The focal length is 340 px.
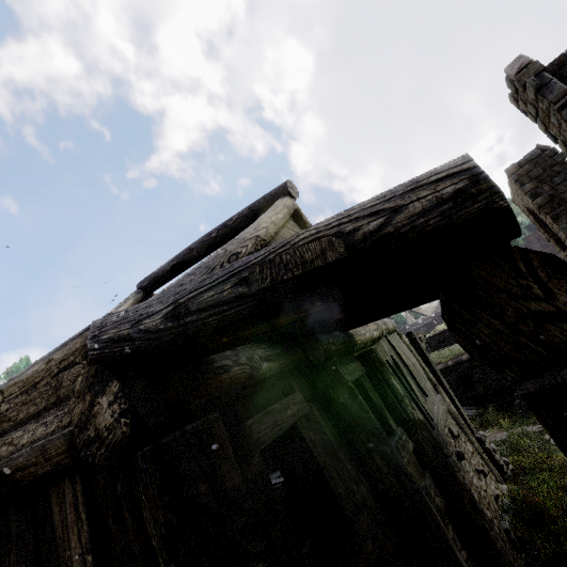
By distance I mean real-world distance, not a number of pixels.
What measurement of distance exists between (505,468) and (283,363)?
10119 mm

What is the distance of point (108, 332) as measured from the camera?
2.19 m

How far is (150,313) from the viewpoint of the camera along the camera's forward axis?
2.06m

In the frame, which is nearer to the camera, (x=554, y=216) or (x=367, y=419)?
(x=367, y=419)

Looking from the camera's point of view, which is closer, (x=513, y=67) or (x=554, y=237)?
(x=513, y=67)

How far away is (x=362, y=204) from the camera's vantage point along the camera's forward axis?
1593 mm

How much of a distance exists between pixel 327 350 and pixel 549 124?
9.40 m

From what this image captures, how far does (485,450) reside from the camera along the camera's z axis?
10.2m

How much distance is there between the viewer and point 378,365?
590cm

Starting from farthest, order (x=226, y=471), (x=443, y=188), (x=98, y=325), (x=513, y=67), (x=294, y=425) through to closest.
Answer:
(x=513, y=67) > (x=294, y=425) > (x=98, y=325) > (x=226, y=471) > (x=443, y=188)

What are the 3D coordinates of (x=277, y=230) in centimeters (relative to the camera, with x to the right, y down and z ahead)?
(-10, -90, 567)

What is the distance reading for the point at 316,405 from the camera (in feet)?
12.9

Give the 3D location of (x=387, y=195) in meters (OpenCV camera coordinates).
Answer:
(0.48, -0.41, 1.54)

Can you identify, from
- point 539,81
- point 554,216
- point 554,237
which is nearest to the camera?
point 539,81

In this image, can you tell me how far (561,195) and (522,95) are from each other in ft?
26.8

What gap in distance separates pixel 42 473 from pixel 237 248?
273 cm

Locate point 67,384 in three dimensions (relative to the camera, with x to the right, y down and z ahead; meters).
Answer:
(-1.49, 0.70, 2.48)

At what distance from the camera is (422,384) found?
8262 mm

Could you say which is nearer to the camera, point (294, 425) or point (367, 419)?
point (294, 425)

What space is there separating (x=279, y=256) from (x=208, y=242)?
676 centimetres

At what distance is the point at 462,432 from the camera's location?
30.9ft

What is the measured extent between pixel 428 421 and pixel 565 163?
14.8m

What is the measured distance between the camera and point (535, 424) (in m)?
12.9
